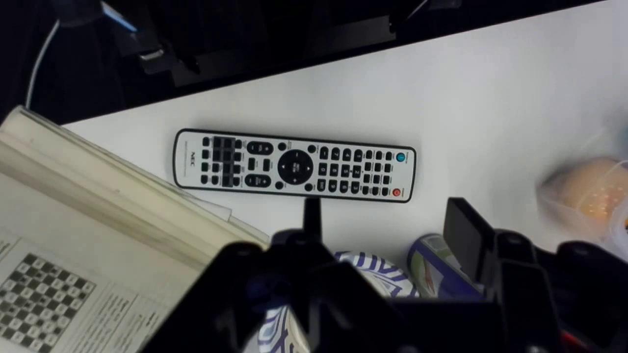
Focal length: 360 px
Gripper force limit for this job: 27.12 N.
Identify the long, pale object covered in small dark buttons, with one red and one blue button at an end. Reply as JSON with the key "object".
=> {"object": "remote control"}
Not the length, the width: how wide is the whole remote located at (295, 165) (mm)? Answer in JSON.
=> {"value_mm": 49}
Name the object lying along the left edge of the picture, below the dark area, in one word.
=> Book
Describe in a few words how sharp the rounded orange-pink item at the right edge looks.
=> Blurry and out of focus
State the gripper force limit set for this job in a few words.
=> 27.12 N
